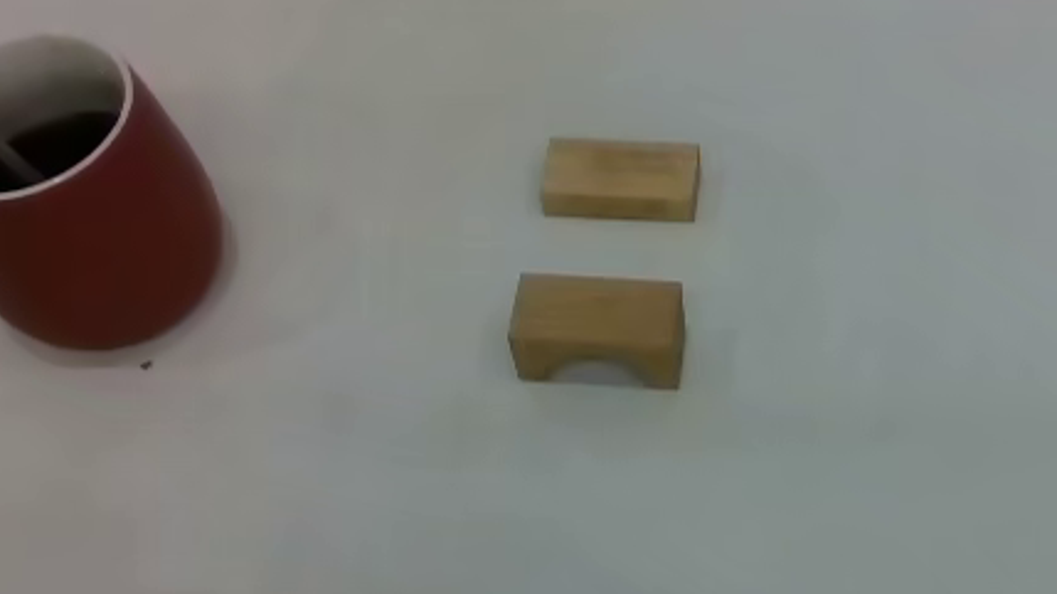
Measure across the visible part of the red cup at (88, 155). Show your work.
Actual size ≈ 11.0 cm
Endpoints: (88, 45), (88, 348)
Size in pixels = 348 - 45 = 303 px
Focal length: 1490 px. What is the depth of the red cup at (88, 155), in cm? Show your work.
Distance = focal length * actual size / size in pixels = 1490 * 11.0 / 303 = 54.1 cm
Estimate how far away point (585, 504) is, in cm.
54.7
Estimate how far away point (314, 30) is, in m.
0.67
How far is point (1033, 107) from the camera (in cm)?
64.2
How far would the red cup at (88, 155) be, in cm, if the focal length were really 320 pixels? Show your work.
Distance = focal length * actual size / size in pixels = 320 * 11.0 / 303 = 11.6 cm
